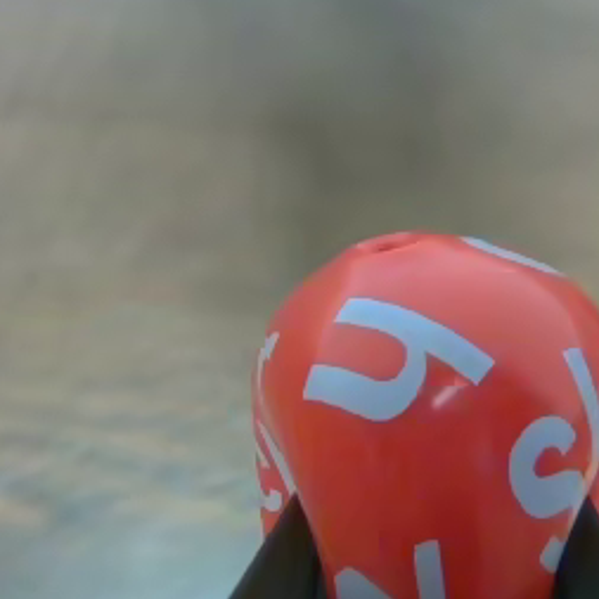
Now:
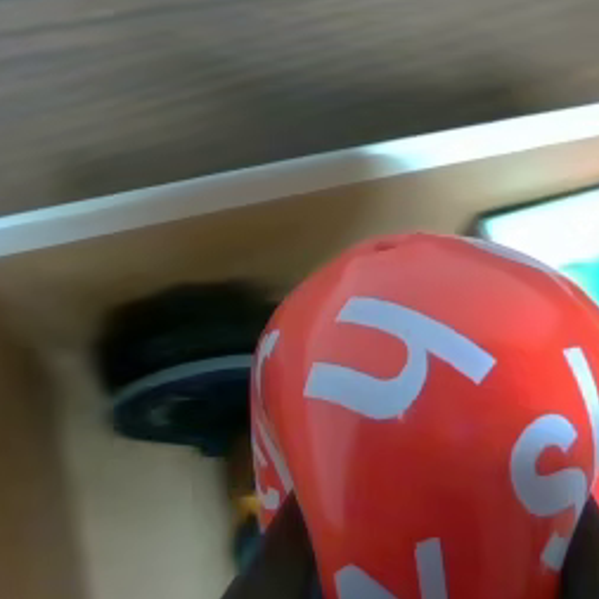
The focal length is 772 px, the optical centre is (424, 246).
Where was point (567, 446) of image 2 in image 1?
on the gripper
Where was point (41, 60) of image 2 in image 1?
out of view
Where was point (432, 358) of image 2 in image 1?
moved
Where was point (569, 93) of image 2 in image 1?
out of view
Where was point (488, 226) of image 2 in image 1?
out of view
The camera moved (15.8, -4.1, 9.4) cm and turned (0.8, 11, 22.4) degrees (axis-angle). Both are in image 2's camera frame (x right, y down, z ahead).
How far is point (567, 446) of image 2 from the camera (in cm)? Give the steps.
Same point in image 1: it moves with the camera, so can't triangulate
Depth ≈ 7.5 cm
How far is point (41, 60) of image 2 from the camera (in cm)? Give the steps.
Same point in image 1: out of view, so can't triangulate
Depth ≈ 26.0 cm
